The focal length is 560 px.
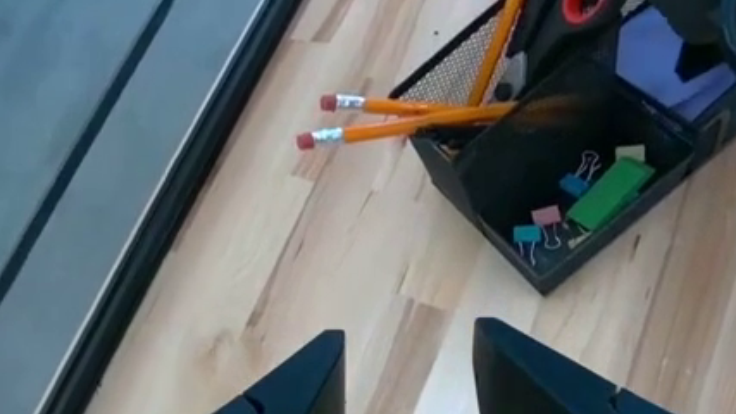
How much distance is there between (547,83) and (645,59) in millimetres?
112

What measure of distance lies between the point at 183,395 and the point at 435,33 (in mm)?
316

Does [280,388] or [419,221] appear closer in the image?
[280,388]

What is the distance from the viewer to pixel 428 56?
16.54 inches

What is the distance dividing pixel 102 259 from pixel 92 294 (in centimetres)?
10.5

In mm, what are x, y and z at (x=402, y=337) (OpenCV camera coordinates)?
(21, 79, 333)

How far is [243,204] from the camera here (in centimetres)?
41.9

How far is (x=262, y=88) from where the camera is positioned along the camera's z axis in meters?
0.464

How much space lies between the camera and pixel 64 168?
184.3 cm

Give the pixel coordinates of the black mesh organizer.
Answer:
(566, 178)

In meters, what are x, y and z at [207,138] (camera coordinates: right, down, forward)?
(-0.126, -0.053, 0.443)

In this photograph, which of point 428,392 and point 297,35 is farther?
point 297,35

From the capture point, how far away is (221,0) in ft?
6.301

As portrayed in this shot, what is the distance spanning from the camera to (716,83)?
0.310 metres

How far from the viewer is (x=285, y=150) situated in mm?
428

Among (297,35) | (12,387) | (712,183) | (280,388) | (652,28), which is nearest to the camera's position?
(280,388)

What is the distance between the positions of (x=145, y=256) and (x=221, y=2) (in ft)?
5.562

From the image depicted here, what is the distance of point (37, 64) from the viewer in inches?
84.76
